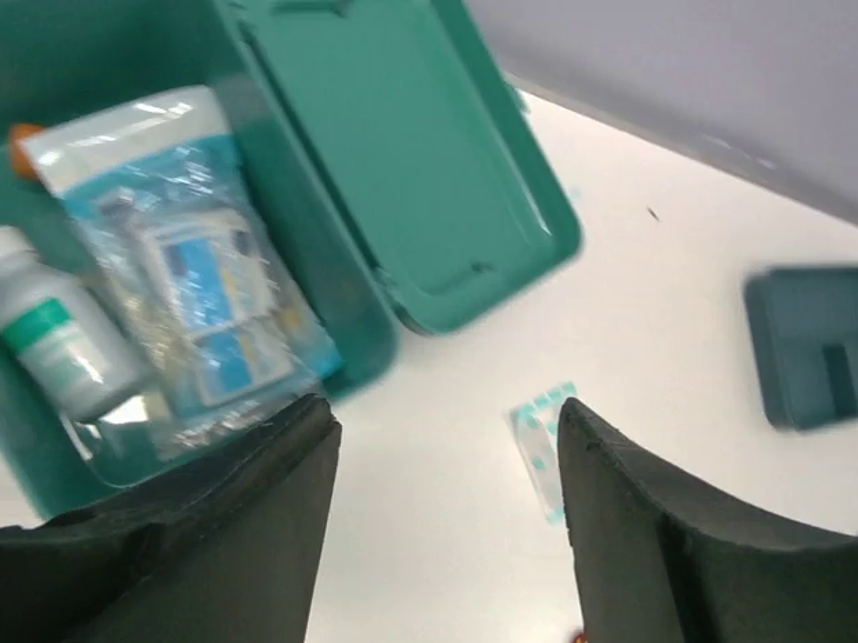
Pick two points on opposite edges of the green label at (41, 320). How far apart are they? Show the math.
Actual size ≈ 3.0 cm
Edge pixels: (8, 342), (63, 306)
Apparent size = √((63 - 8)² + (342 - 306)²) = 66 px
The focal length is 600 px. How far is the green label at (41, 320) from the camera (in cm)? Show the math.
Distance = focal length × actual size / apparent size = 600 × 3.0 / 66 = 27.3 cm
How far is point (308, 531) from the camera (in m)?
0.122
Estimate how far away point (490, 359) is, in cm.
44.2
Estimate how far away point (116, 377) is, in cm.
29.3
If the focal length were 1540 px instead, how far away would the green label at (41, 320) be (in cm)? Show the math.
Distance = focal length × actual size / apparent size = 1540 × 3.0 / 66 = 70.0 cm
